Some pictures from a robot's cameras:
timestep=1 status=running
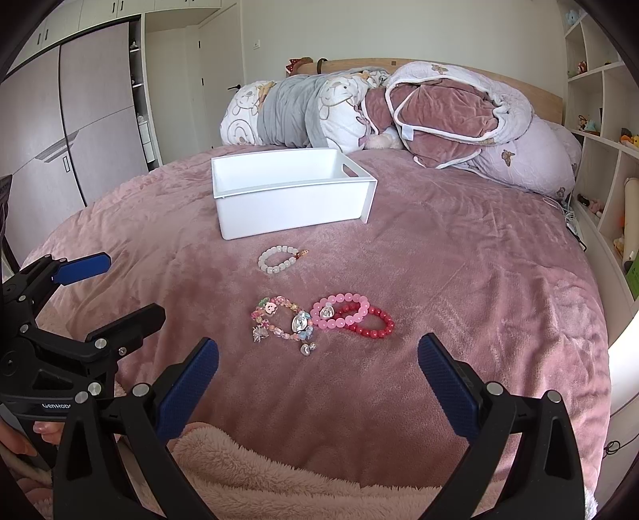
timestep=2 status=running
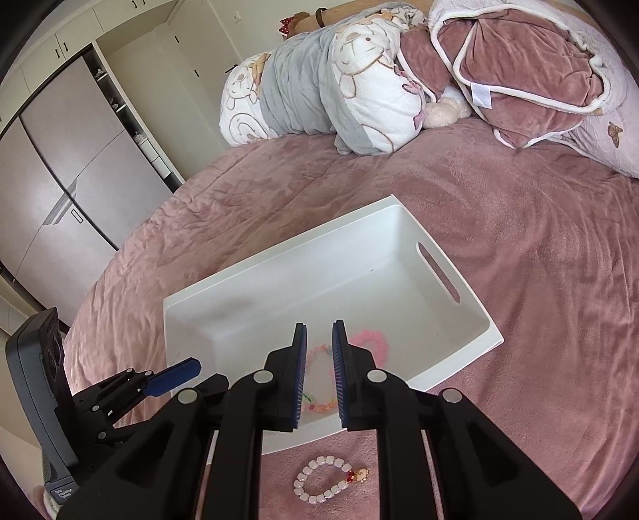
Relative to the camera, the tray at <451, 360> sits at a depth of 15.4 cm.
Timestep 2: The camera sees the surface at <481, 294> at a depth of 26.7 cm.
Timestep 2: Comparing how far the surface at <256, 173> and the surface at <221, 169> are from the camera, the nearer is the surface at <256, 173>.
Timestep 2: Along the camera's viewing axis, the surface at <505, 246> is 29.2 cm out.
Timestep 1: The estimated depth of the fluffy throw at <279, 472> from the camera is 15.1 cm.
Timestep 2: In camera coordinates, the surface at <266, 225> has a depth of 50.8 cm.
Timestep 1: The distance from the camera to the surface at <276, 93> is 104.1 cm.
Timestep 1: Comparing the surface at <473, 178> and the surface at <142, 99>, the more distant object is the surface at <142, 99>.
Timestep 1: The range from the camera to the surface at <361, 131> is 79.5 cm.
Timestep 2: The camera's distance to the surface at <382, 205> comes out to 25.0 cm.
